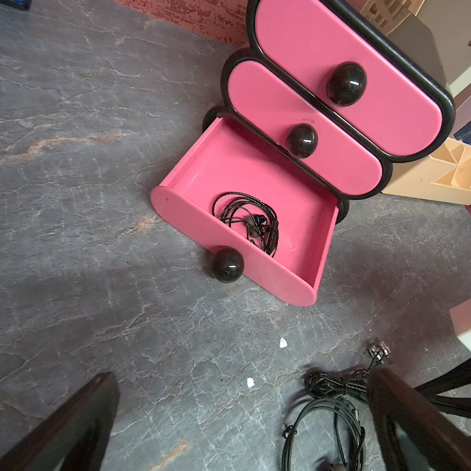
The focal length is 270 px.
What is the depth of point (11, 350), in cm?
17.0
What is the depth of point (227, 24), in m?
0.472
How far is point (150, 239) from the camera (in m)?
0.245
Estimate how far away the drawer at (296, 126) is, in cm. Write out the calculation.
Actual size ≈ 19.1 cm
Edges: (225, 67), (375, 191)
Size in pixels = √((375 − 225)² + (191 − 67)²) = 195 px
Distance = focal length × actual size / size in pixels = 270 × 19.1 / 195 = 26.4 cm
